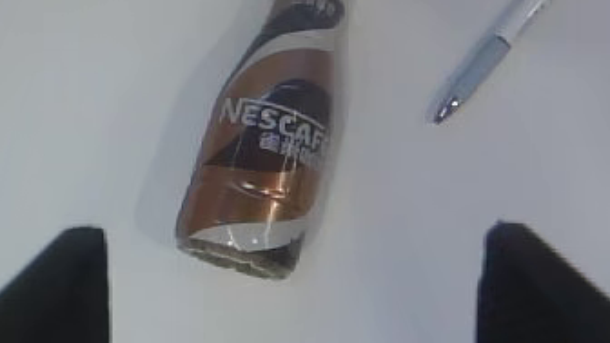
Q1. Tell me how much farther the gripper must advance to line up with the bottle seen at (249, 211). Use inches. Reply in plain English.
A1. Only counting the approach direction, the bottle seen at (249, 211) is forward of the fingertip plane by 9.1 in.

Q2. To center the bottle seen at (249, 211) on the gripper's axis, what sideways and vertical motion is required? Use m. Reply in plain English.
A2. To line the gripper up with the bottle seen at (249, 211) in its own frame, it should move 0.016 m to the left and 0.128 m down.

